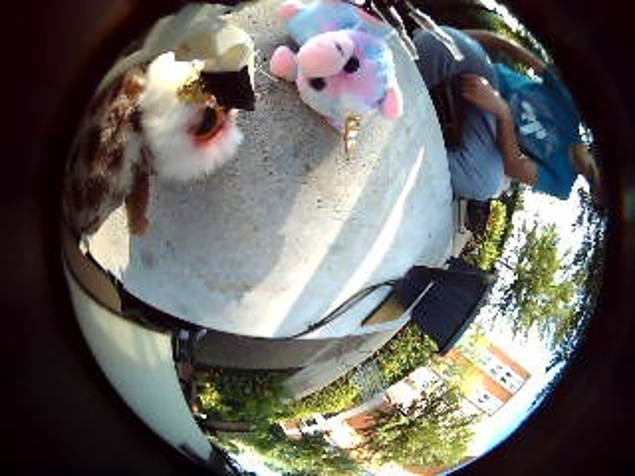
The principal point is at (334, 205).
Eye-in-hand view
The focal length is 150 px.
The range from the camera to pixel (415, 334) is 2.820 m.
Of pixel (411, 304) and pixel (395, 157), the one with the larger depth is pixel (411, 304).
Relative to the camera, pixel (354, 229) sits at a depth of 0.219 m.
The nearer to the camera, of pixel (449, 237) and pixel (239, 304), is pixel (239, 304).
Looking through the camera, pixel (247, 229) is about 0.143 m away.
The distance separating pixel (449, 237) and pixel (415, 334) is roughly 3.942 m.
